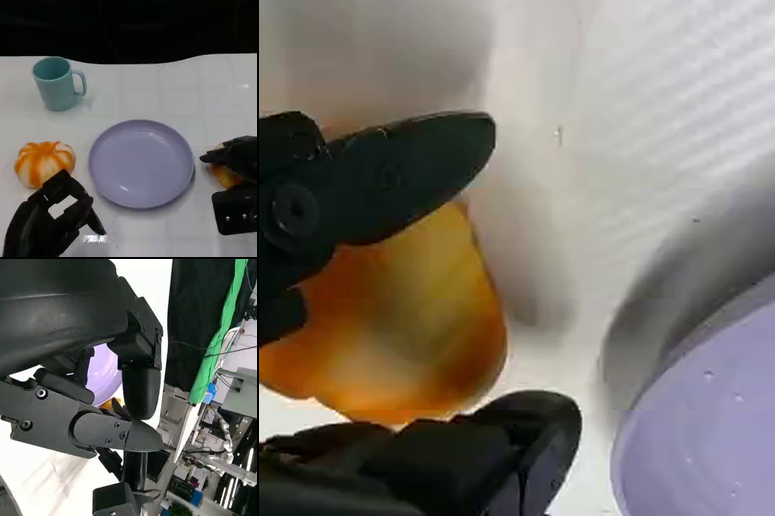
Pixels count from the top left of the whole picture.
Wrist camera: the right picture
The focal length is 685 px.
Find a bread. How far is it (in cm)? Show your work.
Pixel: (397, 346)
Endpoints: (269, 388), (494, 290)
Apparent span = sqrt((494 - 269)**2 + (388 - 290)**2) = 245 px
Actual span ~ 5.9 cm
Depth = focal length * actual span / apparent span = 685 * 5.9 / 245 = 16.5 cm
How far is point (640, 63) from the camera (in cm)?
12.8
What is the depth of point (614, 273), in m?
0.170
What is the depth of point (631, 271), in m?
0.168
